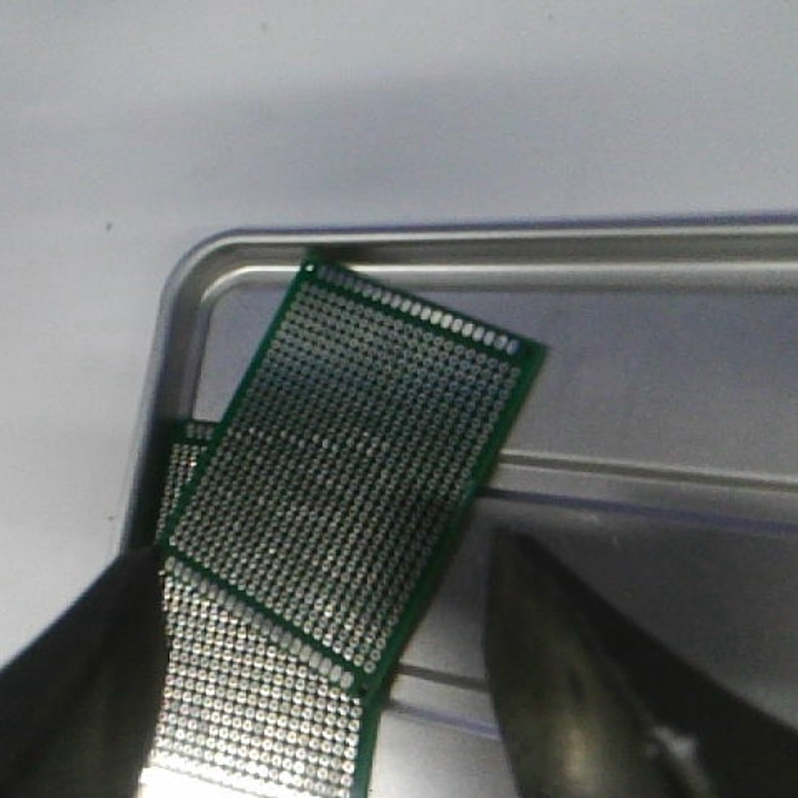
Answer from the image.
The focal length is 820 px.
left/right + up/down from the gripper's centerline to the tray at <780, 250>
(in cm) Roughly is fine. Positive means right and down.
[+9, -4]
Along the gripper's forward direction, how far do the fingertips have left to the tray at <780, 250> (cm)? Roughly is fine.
6
